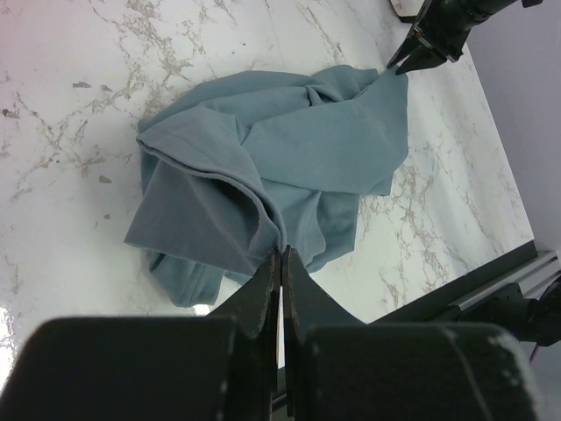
Pixel (536, 99) has a depth from the camera of 0.709 m.
Seen from the camera, pixel (395, 390) lies at a depth of 0.029 m.
Pixel (401, 295) and pixel (395, 390) are 0.466 m apart.
Along the camera's viewing axis, pixel (255, 38) is 0.431 m out.
Out of pixel (247, 141) and pixel (401, 295), closest to the camera is pixel (247, 141).
Taking depth into account, pixel (536, 99) and pixel (108, 198) are 0.825 m apart.
